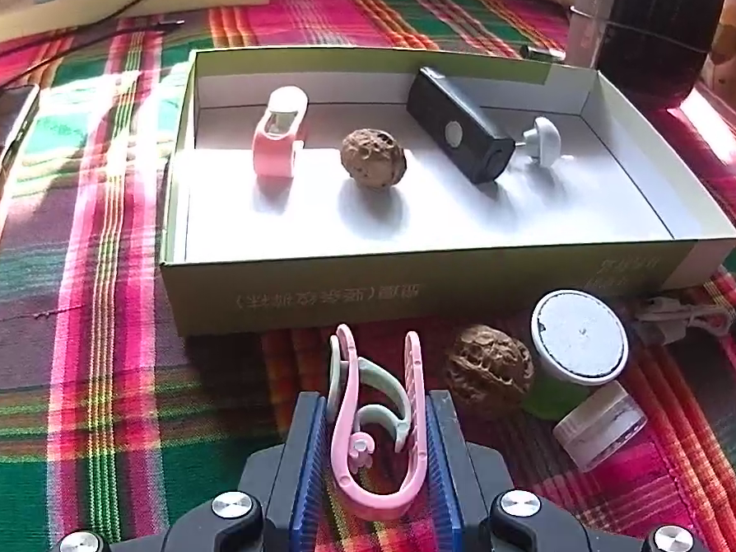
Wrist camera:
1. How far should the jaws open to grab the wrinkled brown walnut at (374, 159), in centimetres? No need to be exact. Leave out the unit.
3
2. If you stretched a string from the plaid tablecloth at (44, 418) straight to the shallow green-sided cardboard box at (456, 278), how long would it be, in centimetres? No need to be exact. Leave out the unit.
14
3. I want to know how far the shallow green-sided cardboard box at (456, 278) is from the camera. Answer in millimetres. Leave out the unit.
165
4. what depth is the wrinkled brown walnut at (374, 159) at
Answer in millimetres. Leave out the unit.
204
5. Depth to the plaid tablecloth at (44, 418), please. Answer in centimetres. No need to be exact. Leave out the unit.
14
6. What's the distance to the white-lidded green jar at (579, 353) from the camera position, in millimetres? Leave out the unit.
142
